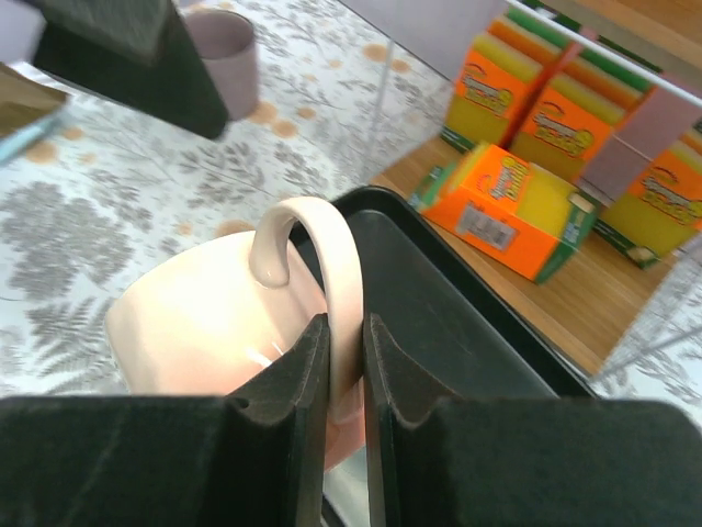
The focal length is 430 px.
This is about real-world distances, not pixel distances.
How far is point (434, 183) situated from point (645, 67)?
9.29 inches

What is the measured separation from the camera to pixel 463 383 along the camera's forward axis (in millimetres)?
379

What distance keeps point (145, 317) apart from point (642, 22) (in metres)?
0.282

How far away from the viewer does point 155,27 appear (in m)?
0.082

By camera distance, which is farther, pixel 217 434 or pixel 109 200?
pixel 109 200

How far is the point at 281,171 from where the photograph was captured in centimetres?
48.1

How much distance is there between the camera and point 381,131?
52.8 cm

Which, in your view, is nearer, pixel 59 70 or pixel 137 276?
pixel 59 70

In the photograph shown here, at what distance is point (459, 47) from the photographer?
22.42 inches

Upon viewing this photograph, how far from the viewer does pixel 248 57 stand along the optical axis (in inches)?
17.98

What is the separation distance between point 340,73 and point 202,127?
0.455 meters

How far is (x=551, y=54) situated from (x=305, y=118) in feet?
0.902

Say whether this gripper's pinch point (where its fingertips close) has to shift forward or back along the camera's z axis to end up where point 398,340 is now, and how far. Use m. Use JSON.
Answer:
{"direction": "forward", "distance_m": 0.244}

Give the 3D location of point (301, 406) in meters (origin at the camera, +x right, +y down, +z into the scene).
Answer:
(-0.009, 0.024, 0.074)

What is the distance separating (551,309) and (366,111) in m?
0.321

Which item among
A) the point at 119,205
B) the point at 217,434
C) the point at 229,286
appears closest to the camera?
the point at 217,434

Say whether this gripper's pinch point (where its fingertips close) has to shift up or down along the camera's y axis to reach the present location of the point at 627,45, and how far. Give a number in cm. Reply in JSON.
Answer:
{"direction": "up", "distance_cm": 13.8}

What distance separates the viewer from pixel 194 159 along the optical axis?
47.7 cm

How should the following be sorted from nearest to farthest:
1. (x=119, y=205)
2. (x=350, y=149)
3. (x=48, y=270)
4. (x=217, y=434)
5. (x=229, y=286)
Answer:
(x=217, y=434) < (x=229, y=286) < (x=48, y=270) < (x=119, y=205) < (x=350, y=149)

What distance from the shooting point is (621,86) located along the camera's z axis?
37.1 cm

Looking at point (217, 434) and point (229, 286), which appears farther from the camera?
point (229, 286)

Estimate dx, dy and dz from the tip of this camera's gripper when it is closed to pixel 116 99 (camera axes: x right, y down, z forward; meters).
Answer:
(-0.090, -0.085, 0.017)

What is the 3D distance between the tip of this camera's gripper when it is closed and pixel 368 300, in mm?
262

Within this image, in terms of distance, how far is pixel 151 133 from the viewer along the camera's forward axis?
19.33 inches

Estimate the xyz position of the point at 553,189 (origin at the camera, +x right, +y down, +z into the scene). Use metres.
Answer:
(0.186, -0.073, 0.395)

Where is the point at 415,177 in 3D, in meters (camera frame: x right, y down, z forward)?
(0.070, -0.100, 0.476)

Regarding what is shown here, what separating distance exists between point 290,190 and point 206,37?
19.7 centimetres
